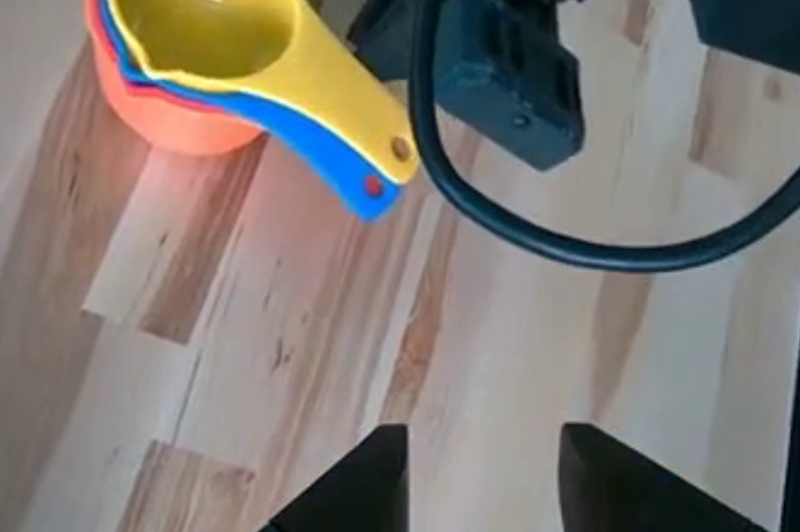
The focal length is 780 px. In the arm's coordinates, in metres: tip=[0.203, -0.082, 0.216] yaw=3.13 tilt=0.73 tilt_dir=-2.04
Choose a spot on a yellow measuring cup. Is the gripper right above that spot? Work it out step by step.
Yellow measuring cup: pixel (227, 34)
Going straight down, the gripper lands at: (243, 527)
Offset right in the image ≈ -0.025 m
Offset up in the image ≈ 0.197 m
Image right, in the arm's axes = (cos(yaw), sin(yaw)) = (cos(3.13), sin(3.13)) = (-1.000, 0.012)
Image up, in the arm's axes = (-sin(yaw), cos(yaw)) = (-0.012, -1.000)
Move = offset right × image right + offset up × image up = -0.025 × (-1.000, 0.012) + 0.197 × (-0.012, -1.000) = (0.023, -0.197) m
New position = tip + move = (0.203, -0.082) + (0.023, -0.197) = (0.226, -0.279) m
Distance to move = √(0.023² + (-0.197)²) = 0.198 m
Lined up (within 0.02 m)? 0.198 ≥ 0.02, so no
